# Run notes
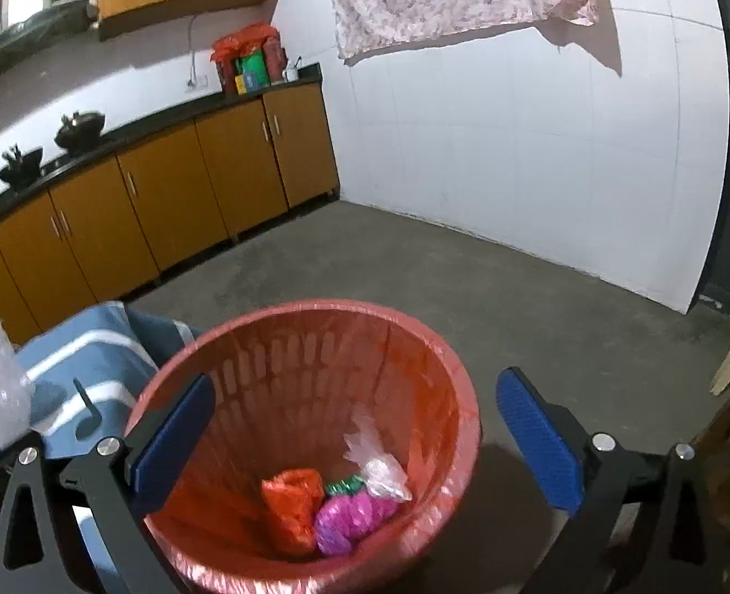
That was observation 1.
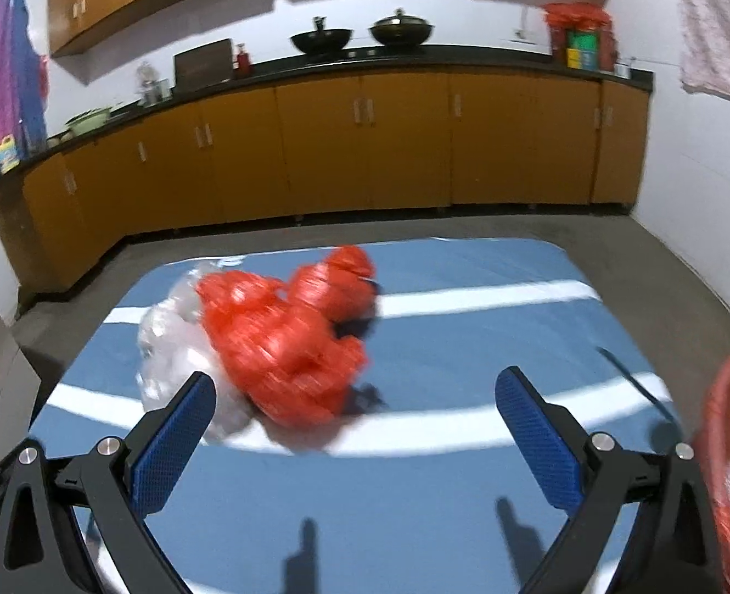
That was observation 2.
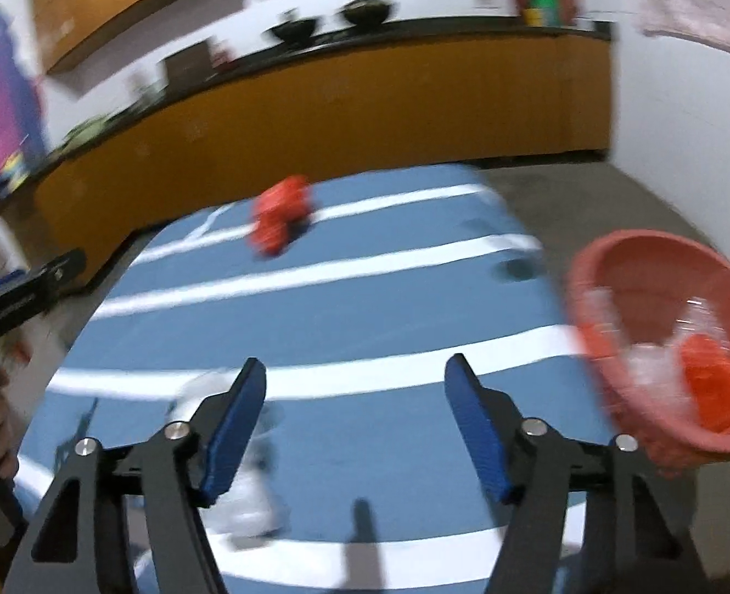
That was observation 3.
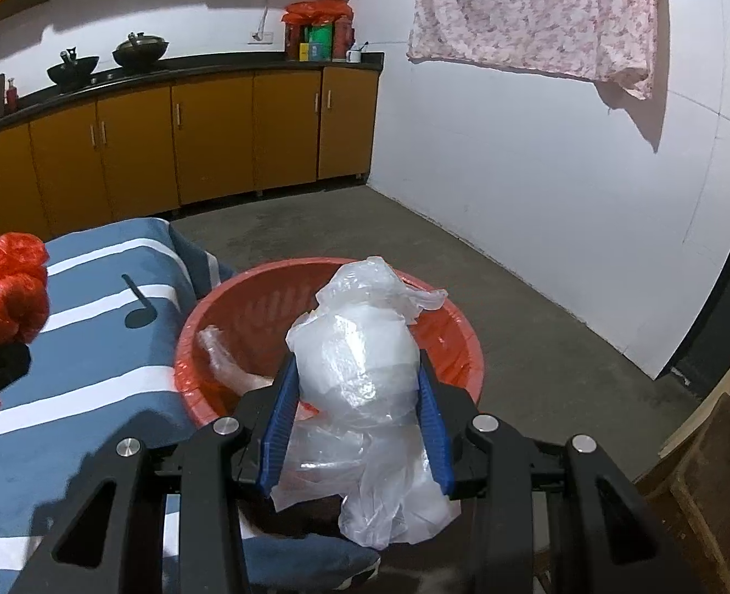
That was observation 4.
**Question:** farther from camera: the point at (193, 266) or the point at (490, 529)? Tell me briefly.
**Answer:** The point at (193, 266) is more distant.

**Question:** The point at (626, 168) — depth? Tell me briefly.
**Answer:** It's roughly 0.837m from the lens.

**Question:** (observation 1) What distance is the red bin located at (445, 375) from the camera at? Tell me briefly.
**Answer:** It's about 0.250m away.

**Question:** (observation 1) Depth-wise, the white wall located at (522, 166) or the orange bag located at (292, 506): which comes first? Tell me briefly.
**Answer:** Pretty sure it's the orange bag.

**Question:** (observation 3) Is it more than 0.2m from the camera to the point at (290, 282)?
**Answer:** Yes

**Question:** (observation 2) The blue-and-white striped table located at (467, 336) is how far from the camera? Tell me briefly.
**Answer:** Estimated at 0.270m.

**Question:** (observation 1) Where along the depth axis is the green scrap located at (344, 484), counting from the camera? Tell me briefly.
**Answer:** The green scrap located at (344, 484) sits about 0.390m away.

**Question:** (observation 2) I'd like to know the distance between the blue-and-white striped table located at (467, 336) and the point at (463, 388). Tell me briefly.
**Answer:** Somewhere around 0.054m.

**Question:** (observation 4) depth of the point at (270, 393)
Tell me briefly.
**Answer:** Its depth is about 0.090m.

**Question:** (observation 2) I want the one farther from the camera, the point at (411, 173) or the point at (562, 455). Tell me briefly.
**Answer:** The point at (411, 173), I'd say.

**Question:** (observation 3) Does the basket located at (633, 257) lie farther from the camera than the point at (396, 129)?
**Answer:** No

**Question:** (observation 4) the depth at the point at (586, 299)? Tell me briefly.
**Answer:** Somewhere near 1.130m.

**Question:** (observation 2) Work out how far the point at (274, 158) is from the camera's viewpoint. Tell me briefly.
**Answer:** Approximately 1.438m.

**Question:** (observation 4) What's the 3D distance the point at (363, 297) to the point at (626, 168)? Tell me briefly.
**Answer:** About 1.227m, straight-line.

